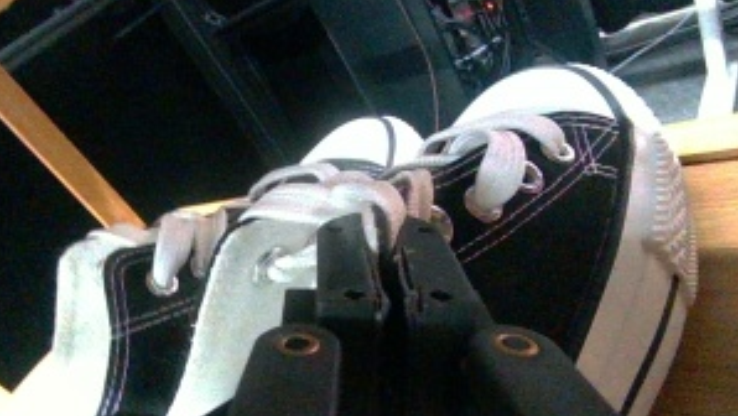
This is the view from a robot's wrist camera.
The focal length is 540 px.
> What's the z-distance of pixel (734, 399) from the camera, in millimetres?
127 millimetres
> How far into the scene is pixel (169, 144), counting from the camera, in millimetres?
1158 millimetres
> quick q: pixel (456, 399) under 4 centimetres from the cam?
no
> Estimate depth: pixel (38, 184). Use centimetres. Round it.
96 centimetres
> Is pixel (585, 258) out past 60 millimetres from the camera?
yes
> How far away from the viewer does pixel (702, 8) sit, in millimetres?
1267 millimetres
